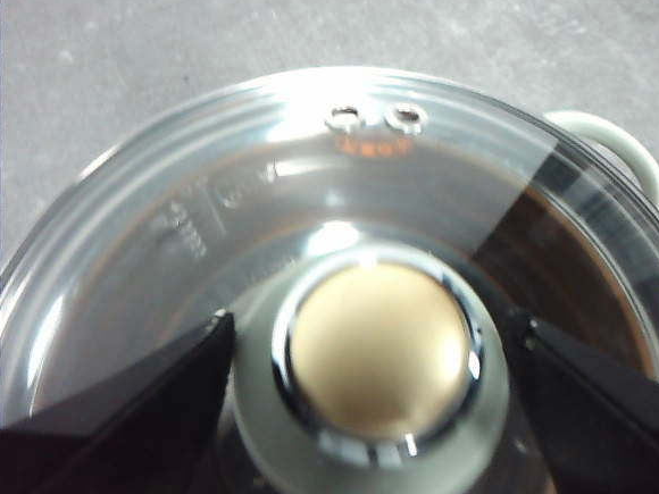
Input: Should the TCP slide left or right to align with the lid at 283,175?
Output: Left
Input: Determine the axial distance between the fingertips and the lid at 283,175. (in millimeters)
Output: 83 millimeters
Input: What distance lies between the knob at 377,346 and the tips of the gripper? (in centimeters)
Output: 2.1 centimeters
